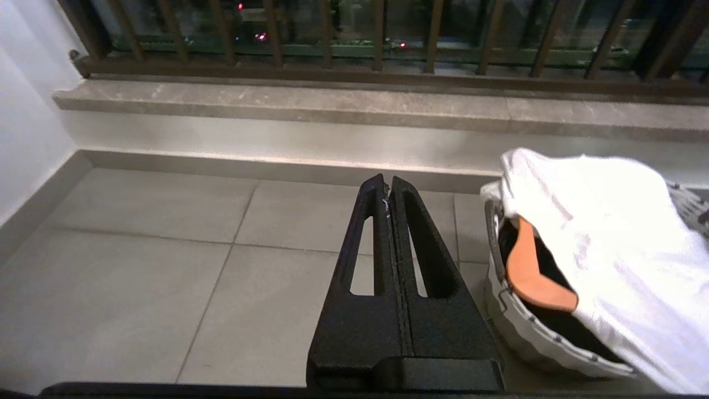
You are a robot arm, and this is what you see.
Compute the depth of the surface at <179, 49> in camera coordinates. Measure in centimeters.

Around 90.7 cm.

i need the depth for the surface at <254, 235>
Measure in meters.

Around 0.975 m.

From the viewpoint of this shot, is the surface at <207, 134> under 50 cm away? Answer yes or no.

No.

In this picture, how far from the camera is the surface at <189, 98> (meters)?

Around 0.929 m.

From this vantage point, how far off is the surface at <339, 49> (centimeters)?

Around 89.9 cm.

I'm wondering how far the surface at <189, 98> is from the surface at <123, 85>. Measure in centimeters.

Around 21.2 cm.

